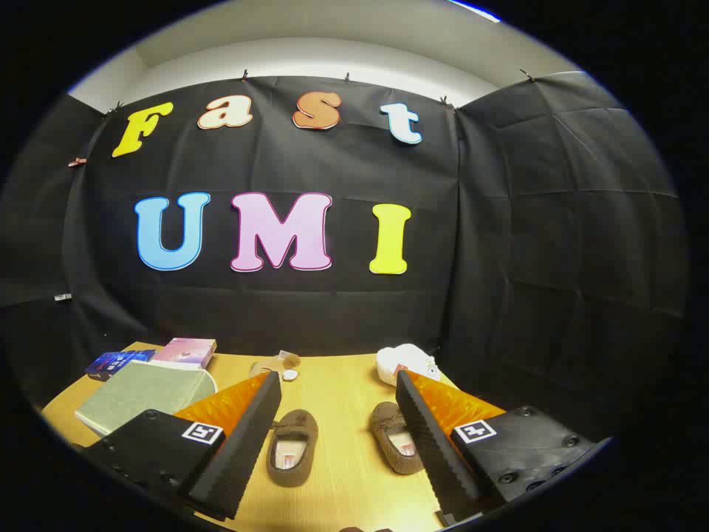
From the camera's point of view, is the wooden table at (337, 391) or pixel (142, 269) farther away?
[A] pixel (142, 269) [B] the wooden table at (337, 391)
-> [A] pixel (142, 269)
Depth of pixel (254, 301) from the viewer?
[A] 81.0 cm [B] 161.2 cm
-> [A] 81.0 cm
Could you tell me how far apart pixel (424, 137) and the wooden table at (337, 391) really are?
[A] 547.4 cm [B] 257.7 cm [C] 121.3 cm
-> [C] 121.3 cm
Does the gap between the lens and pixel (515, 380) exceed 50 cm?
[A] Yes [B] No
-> [A] Yes
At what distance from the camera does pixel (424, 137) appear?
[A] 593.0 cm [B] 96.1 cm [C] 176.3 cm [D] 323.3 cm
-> [B] 96.1 cm
